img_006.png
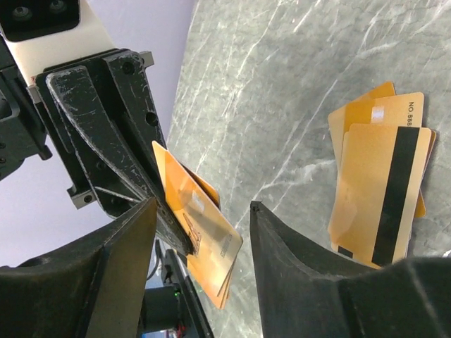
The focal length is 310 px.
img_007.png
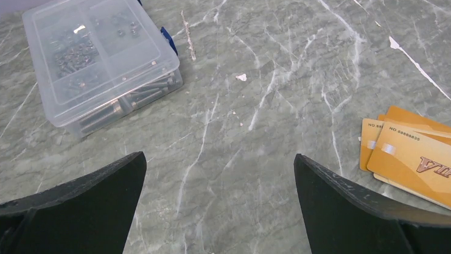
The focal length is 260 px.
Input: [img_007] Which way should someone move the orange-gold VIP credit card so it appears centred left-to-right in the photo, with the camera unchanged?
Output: Left
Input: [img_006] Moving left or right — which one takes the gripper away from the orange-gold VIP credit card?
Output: Left
